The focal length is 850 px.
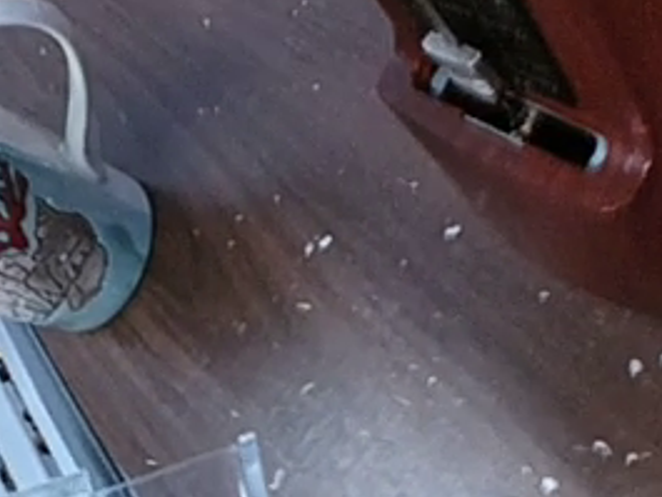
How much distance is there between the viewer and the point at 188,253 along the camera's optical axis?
340 mm

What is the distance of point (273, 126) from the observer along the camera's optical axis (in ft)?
1.096

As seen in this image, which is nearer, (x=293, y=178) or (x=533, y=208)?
(x=533, y=208)

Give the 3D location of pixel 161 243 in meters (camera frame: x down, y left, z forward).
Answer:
(-0.003, 0.071, 0.353)

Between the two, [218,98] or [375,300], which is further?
[218,98]

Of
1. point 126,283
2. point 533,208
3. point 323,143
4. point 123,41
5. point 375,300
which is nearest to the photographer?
point 533,208

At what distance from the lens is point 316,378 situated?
0.931 ft

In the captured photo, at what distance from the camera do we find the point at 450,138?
20.0cm

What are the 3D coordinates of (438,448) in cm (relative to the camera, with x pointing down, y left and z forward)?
(6.0, -3.2, 24.8)

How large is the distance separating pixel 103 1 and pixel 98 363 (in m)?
0.211

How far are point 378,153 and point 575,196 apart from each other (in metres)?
0.129

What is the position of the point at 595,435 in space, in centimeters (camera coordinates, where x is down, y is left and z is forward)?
(5.0, -7.3, 22.1)

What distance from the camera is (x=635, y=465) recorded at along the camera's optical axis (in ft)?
0.695

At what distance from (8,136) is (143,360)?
106 mm

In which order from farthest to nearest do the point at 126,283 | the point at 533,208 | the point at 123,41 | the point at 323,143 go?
the point at 123,41
the point at 126,283
the point at 323,143
the point at 533,208

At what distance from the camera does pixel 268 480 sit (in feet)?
0.926

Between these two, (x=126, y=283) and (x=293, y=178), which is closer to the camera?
(x=293, y=178)

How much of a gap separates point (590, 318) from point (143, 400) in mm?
183

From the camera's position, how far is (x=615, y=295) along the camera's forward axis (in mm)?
221

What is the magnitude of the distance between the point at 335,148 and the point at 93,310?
0.407 ft

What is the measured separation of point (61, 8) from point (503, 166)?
14.60 inches

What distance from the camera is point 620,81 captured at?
0.154m

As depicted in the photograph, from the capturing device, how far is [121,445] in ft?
1.088
